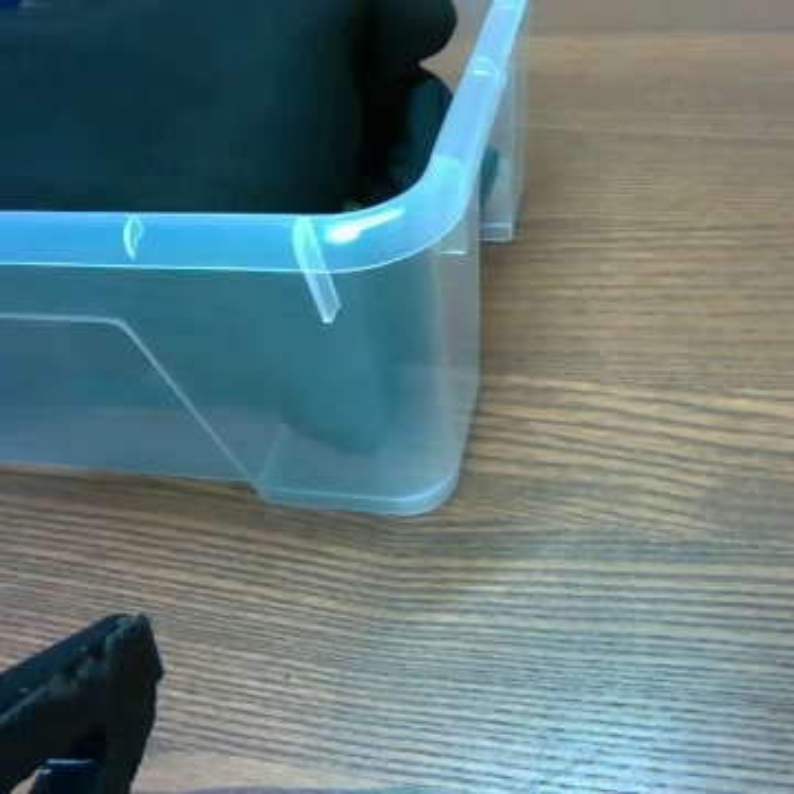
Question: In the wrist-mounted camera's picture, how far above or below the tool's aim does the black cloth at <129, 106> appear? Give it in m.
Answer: 0.061m up

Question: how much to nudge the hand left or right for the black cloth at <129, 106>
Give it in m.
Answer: 0.104m to the left

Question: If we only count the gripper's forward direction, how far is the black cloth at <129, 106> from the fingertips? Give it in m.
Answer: about 0.148m

